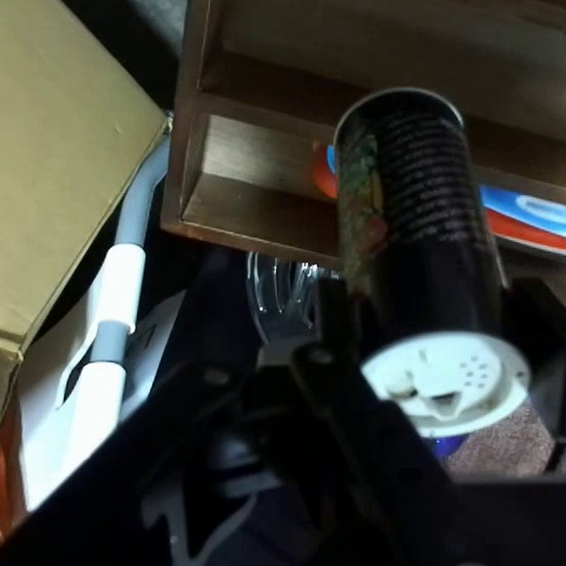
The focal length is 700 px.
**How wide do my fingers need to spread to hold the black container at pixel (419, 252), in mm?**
37 mm.

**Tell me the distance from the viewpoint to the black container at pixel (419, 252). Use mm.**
162 mm.

